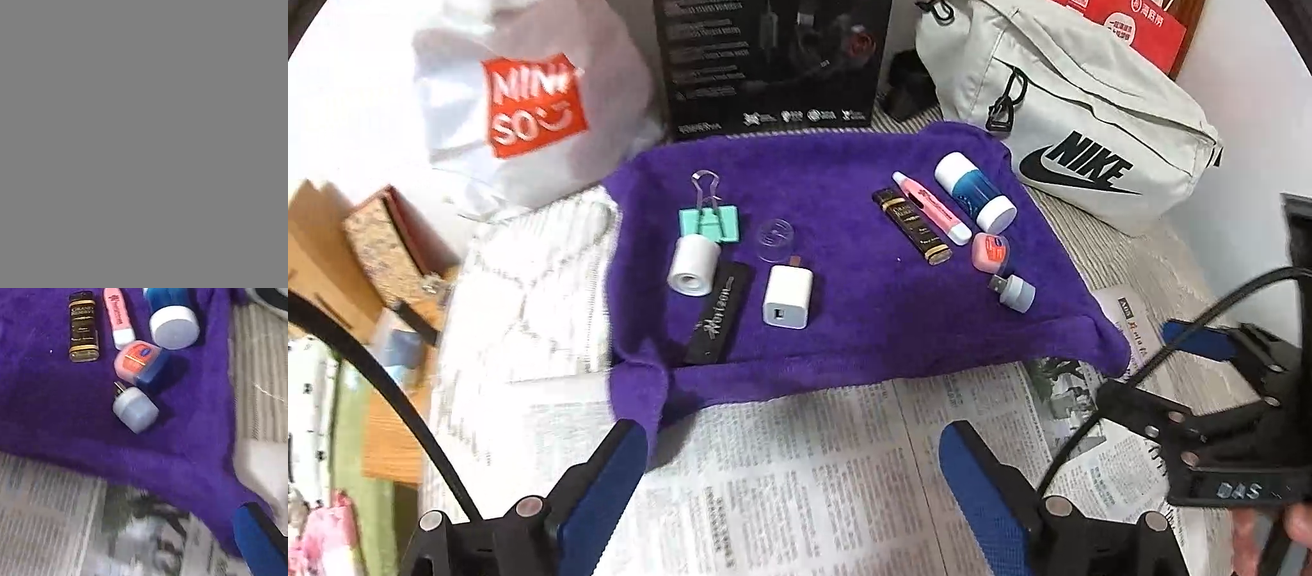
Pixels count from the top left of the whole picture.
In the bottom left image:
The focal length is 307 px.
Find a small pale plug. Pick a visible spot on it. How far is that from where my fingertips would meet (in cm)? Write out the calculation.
Where the fingertips would meet: at (113, 501), depth: about 12.9 cm
Small pale plug: at (134, 406), depth: about 19.4 cm
Forward = object depth - fingertip depth = 19.4 - 12.9 = 6.5 cm
Right of the fingertips: about 1.4 cm
Down from the fingertips: about -4.3 cm
Distance = sqrt(forward^2 + right^2 + down^2) = sqrt(6.5^2 + 1.4^2 + (-4.3)^2) = 7.9 cm
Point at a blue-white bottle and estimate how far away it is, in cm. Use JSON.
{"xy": [168, 304], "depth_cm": 21.9}
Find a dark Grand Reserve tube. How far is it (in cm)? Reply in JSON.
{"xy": [83, 327], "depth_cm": 24.7}
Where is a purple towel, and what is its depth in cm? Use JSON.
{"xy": [25, 406], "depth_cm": 22.7}
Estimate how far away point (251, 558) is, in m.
0.090
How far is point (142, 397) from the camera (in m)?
0.196
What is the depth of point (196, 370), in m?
0.228
